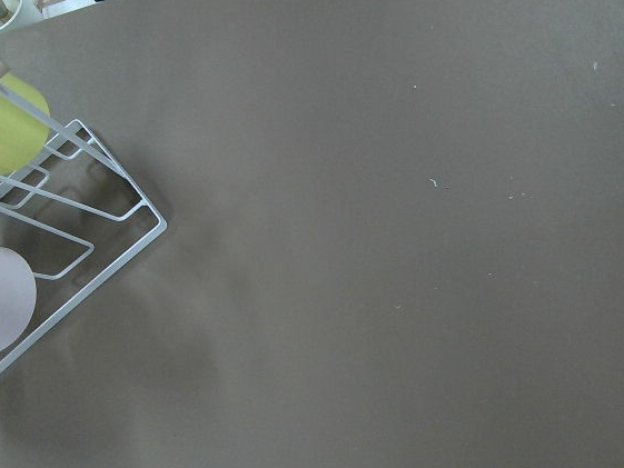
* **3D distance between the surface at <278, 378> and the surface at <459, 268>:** 17 cm
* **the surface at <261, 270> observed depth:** 42 cm
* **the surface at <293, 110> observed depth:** 45 cm
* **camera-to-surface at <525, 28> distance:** 44 cm
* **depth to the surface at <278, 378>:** 40 cm
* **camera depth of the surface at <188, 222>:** 44 cm
